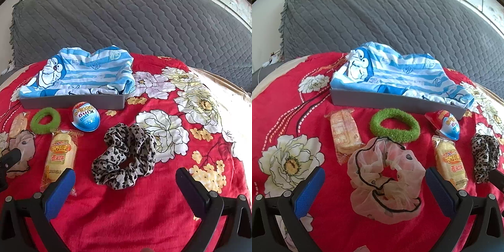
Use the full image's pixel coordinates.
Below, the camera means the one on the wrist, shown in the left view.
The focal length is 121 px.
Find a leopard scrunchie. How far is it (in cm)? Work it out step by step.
Pixel: (125, 156)
Edge pixels: (112, 188), (140, 126)
Apparent size = sqrt((140 - 112)**2 + (188 - 126)**2) = 68 px
Physical size ~ 8.7 cm
Depth = focal length * physical size / apparent size = 121 * 8.7 / 68 = 15.5 cm
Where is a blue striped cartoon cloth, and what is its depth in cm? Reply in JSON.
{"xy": [80, 75], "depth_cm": 34.5}
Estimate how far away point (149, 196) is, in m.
0.141
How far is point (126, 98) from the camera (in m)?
0.267
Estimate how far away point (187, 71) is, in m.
0.370
